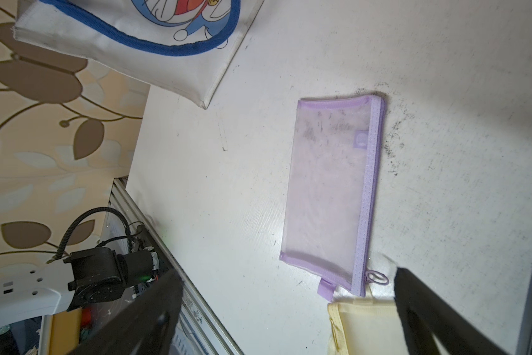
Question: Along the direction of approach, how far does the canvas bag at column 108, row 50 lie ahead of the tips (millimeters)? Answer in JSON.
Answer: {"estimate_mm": 246}

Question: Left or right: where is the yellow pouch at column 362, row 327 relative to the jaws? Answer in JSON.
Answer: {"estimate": "right"}

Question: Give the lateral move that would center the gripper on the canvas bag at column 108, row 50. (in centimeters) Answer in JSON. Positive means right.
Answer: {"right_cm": -23.5}

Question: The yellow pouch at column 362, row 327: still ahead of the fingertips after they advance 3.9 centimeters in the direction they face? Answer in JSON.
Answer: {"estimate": true}

